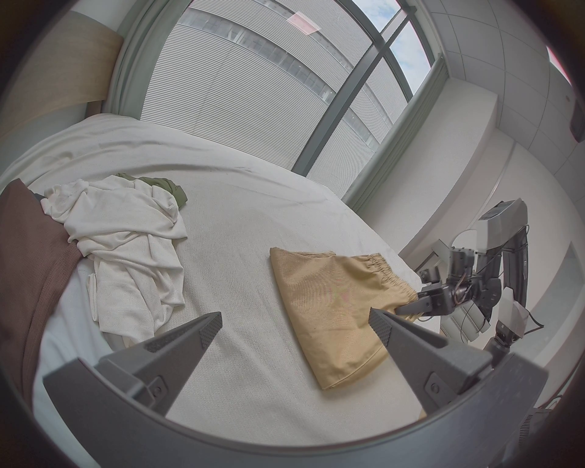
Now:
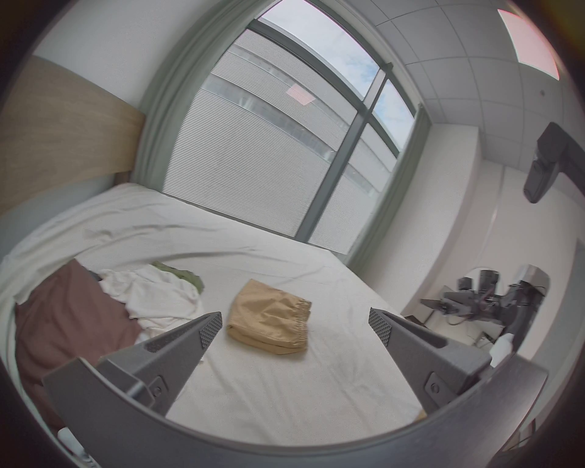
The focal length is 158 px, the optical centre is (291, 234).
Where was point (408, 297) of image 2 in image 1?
[402, 245]
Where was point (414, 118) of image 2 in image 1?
[432, 66]
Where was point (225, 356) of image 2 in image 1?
[218, 294]
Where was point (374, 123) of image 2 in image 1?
[389, 58]
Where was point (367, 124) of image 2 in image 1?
[382, 59]
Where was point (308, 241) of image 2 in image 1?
[306, 177]
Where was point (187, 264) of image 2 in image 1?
[164, 175]
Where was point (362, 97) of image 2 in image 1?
[379, 30]
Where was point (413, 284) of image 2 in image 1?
[410, 232]
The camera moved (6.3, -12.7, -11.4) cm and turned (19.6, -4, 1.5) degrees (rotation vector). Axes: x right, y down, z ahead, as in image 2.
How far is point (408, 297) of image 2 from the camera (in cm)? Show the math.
Match in image 1: (402, 245)
Lens distortion: too large to triangulate
Depth ≈ 154.3 cm
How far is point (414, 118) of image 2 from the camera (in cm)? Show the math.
Match in image 1: (432, 66)
Lens distortion: too large to triangulate
Depth ≈ 155.3 cm
